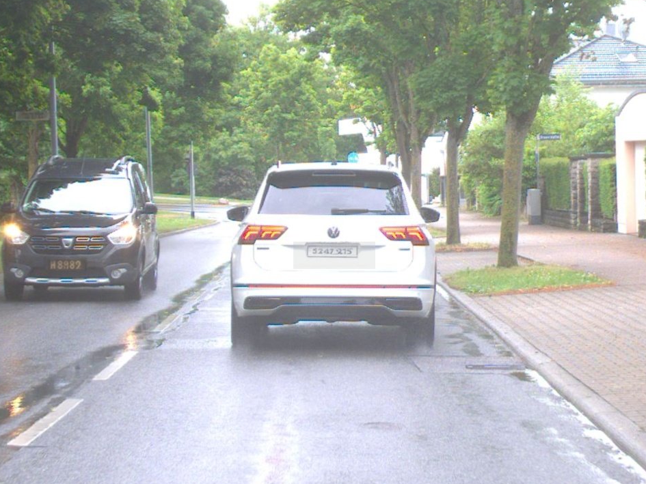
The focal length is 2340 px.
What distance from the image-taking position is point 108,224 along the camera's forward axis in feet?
96.2

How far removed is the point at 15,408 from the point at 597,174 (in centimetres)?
5346

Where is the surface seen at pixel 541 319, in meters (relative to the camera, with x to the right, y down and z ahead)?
(2.20, 0.78, 23.60)

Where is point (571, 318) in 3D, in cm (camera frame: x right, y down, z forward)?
(250, 76, 2349)

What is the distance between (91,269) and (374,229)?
10.6 metres

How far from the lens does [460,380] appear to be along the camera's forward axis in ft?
56.7

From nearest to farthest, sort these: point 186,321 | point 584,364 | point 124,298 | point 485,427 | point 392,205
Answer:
1. point 485,427
2. point 584,364
3. point 392,205
4. point 186,321
5. point 124,298

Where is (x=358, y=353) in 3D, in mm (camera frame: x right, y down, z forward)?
(297, 925, 19569)

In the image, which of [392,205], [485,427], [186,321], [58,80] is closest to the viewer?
[485,427]

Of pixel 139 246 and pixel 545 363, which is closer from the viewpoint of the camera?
pixel 545 363

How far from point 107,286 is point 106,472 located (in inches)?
701

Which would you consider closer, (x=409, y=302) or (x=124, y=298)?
(x=409, y=302)

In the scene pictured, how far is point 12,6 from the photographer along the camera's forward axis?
119ft

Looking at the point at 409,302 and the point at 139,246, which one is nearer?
the point at 409,302

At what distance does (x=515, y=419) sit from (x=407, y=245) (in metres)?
5.12

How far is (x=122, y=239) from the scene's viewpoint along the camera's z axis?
29.5m

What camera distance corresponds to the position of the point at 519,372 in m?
18.3

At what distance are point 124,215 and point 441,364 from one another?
1169cm

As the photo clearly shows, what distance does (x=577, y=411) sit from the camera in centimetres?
1511

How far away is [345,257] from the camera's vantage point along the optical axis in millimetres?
19631

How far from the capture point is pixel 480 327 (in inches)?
918

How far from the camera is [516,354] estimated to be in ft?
66.0

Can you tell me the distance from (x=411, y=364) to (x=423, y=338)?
134 cm
